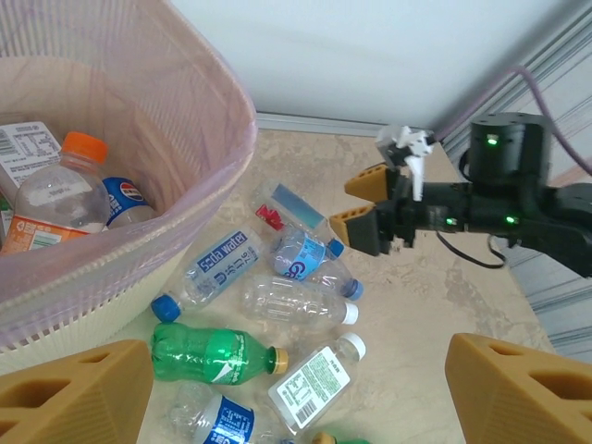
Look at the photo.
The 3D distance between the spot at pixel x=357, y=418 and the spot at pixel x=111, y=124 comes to 47.4 cm.
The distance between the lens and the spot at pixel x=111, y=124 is 36.8 cm.
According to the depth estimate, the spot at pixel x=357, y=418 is 48.6 cm from the camera.
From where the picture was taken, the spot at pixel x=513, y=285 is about 78.0 cm away.
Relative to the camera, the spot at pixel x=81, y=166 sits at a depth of 27.8 cm.
